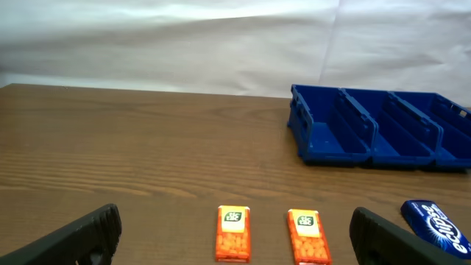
<question>does the gripper's pointing line pass within 2 inches of the orange boxes at (234, 233)
Answer in JSON.</question>
<answer>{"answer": false}</answer>
<question>How far forward of the tool tip is the orange boxes at (234, 233), along the tool axis, in inches? Answer in JSON.</question>
<answer>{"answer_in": 4.5}</answer>
<question>Determine the axial distance between the fingertips and the tray at (375, 136). Report lengths in inches. Answer in JSON.</question>
<answer>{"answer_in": 10.1}</answer>
